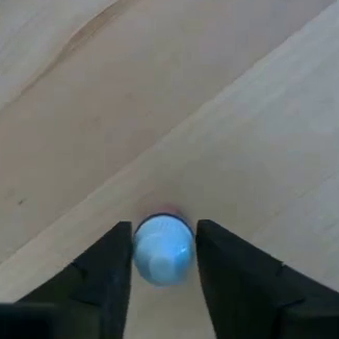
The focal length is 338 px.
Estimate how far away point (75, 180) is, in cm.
12.7
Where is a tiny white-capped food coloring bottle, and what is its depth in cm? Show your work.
Location: (162, 250)
Edges: (164, 213), (164, 286)
Span in pixels = 286 - 213 = 73 px
Physical span ≈ 1.9 cm
Distance = focal length × physical span / span in pixels = 338 × 1.9 / 73 = 8.8 cm
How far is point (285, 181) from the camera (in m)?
0.12
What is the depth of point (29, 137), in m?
0.13
